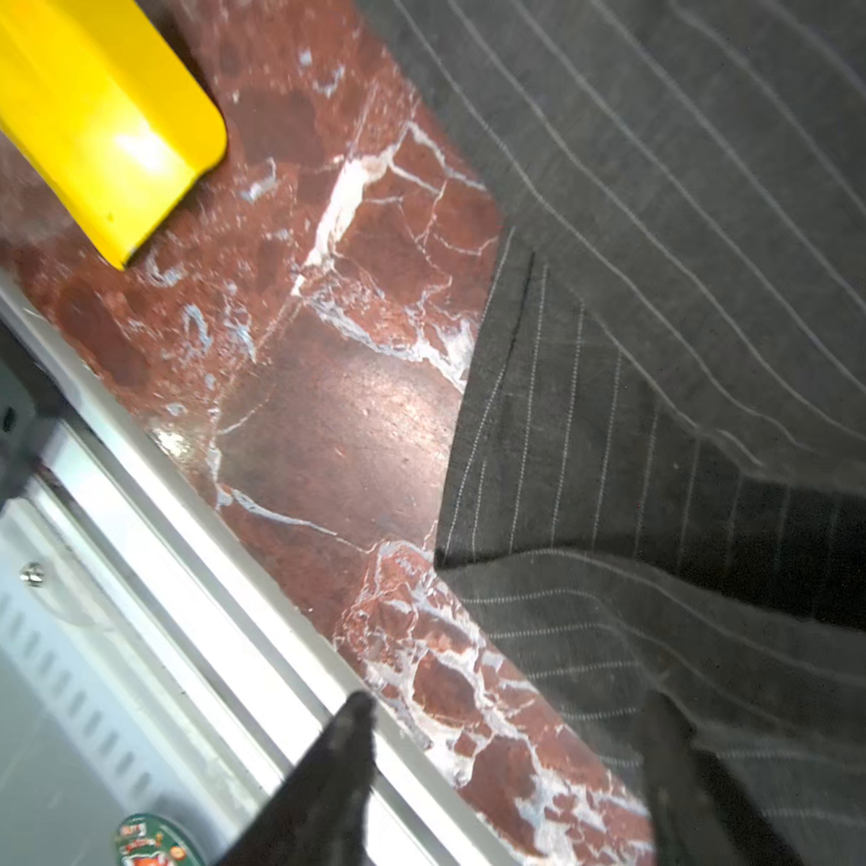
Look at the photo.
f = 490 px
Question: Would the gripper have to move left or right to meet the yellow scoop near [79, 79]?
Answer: Left

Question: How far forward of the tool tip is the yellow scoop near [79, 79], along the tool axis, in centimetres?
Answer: Approximately 12.1 cm

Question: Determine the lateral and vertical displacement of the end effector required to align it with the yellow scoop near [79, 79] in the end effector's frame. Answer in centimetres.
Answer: Left by 12.9 cm, up by 11.3 cm

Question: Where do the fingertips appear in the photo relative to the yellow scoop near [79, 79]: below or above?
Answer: Below

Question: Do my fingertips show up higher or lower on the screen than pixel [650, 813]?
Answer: Higher

